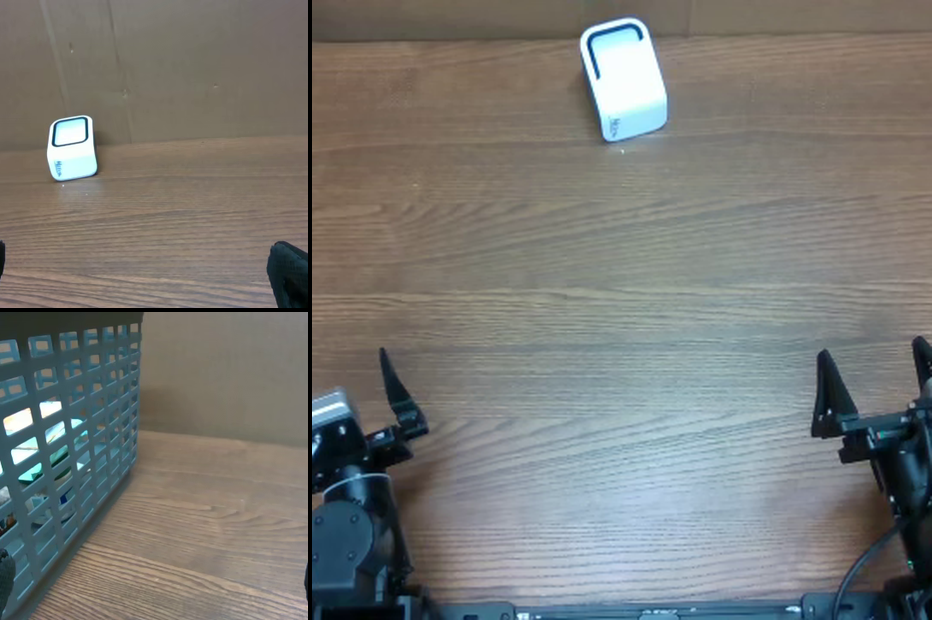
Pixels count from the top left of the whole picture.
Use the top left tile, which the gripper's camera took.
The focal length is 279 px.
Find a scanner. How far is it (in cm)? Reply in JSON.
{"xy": [73, 158], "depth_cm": 53.4}
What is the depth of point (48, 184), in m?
0.557
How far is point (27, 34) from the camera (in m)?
0.622
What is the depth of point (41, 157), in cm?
68.8
